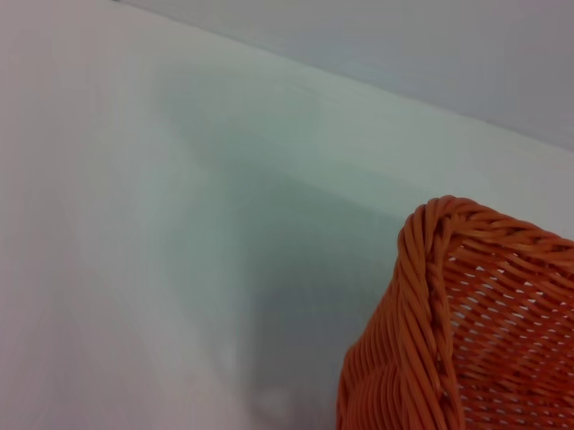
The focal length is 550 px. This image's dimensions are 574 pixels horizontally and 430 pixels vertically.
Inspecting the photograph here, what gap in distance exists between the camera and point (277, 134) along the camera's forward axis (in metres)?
0.40

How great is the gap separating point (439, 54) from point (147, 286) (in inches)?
12.40

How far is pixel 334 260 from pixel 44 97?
0.658ft

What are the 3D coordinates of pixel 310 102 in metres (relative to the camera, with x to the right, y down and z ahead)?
(0.018, -0.089, 0.441)

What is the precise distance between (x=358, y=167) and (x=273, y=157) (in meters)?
0.08

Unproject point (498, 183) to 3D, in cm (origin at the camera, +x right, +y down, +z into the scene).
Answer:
(19.4, -2.9, 51.6)

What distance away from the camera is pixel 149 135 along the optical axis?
1.118 ft

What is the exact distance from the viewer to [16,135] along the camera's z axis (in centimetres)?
29.0

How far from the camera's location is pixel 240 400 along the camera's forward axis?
0.28m

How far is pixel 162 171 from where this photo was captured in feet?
1.09

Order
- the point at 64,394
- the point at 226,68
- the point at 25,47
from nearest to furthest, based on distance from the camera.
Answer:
1. the point at 64,394
2. the point at 25,47
3. the point at 226,68

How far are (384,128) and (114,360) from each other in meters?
0.30

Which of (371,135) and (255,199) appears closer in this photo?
(255,199)

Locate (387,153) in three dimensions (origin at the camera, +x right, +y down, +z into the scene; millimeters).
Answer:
(82, -50, 455)

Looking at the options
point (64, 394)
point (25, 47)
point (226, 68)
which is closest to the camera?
point (64, 394)

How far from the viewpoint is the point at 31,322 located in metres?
0.25

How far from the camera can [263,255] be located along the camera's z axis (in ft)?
1.11

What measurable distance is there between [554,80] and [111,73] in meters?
0.38

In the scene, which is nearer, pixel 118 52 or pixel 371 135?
pixel 118 52

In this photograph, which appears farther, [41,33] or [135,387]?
[41,33]

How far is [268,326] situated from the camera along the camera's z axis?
313 mm

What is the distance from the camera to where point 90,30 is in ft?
1.16
